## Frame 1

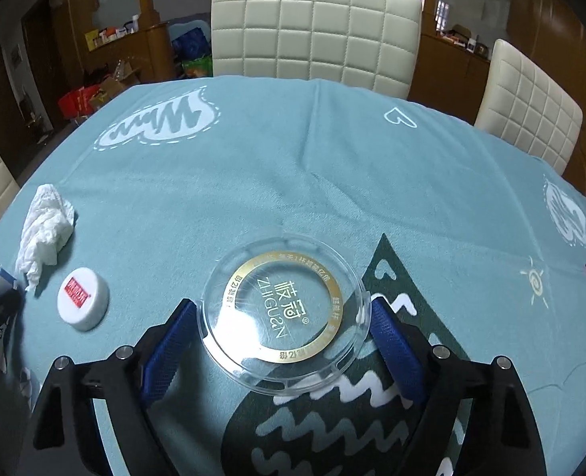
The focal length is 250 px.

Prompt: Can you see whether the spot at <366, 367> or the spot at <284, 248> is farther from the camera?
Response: The spot at <284, 248>.

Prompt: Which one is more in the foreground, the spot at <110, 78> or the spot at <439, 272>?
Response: The spot at <439, 272>.

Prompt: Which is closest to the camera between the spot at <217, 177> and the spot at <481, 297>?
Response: The spot at <481, 297>.

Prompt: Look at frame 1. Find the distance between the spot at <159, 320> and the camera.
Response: Approximately 112 mm.

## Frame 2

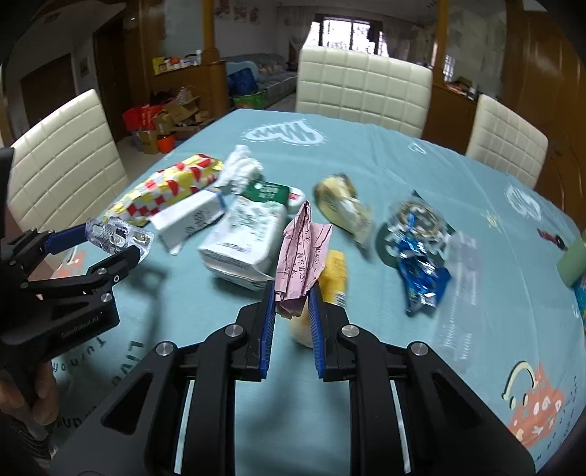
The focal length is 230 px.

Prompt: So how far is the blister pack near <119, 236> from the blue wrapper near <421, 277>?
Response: Approximately 269 mm.

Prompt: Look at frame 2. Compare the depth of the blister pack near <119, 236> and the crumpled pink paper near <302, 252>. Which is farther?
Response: The blister pack.

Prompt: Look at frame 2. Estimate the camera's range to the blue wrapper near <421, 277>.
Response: Approximately 180 mm.

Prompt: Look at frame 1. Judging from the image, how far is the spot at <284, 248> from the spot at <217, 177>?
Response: Approximately 82 mm.

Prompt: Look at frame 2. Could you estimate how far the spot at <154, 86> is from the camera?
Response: Approximately 1781 mm.

